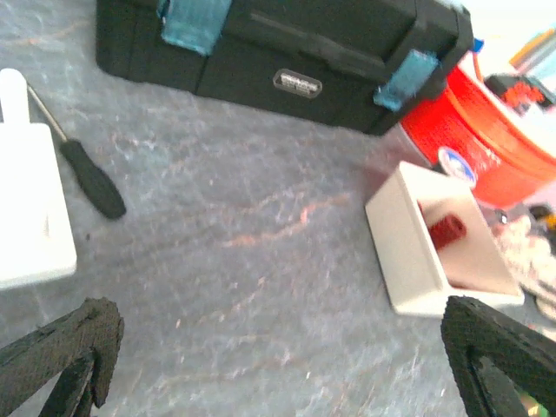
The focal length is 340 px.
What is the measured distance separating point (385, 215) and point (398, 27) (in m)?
0.205

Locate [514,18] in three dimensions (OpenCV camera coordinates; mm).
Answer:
(439, -367, 636)

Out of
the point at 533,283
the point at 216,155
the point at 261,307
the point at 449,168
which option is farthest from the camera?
the point at 533,283

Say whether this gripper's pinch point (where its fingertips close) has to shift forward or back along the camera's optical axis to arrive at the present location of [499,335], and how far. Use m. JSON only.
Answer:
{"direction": "back", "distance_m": 0.021}

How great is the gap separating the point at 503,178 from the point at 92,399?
60.1 centimetres

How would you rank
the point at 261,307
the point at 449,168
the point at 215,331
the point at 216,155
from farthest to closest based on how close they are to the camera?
the point at 449,168
the point at 216,155
the point at 261,307
the point at 215,331

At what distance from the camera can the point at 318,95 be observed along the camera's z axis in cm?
42.5

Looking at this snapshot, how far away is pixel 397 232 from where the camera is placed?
0.346 metres

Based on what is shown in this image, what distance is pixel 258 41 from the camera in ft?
1.099

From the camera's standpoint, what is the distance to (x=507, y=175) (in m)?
0.521

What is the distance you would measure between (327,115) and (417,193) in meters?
0.158

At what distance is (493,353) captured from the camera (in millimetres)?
75

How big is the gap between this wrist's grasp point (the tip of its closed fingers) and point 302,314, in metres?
0.205

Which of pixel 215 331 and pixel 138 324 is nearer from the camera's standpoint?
pixel 138 324

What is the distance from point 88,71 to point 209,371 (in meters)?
0.313

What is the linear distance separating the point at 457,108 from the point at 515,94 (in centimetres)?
10.4

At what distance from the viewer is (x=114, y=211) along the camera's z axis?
260mm

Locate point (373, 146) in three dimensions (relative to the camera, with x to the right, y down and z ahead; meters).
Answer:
(0.136, -0.099, 0.511)

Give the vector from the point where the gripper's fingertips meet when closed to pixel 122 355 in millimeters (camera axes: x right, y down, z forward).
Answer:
(-104, 59, 120)

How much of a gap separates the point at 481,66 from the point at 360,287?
18.22 inches

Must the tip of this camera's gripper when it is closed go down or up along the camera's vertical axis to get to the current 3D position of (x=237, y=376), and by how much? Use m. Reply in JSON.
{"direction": "down", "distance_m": 0.083}

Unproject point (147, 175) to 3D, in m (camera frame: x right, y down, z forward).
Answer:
(-0.122, -0.033, 0.303)

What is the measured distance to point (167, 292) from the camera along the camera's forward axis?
25.1 centimetres

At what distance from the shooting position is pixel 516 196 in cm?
56.2

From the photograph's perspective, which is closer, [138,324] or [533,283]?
[138,324]

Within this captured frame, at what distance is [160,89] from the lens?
37.2 cm

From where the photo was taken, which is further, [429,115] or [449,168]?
[429,115]
